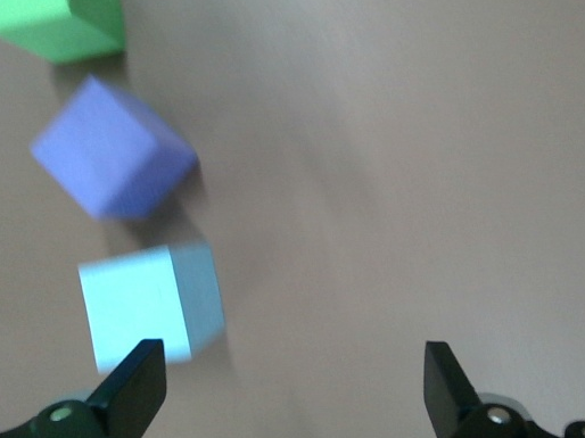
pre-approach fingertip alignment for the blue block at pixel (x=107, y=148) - 11.7 centimeters left, 8.4 centimeters up
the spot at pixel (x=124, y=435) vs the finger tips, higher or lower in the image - lower
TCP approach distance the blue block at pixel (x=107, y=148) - 10.4 centimeters
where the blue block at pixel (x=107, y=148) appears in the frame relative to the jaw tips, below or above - above
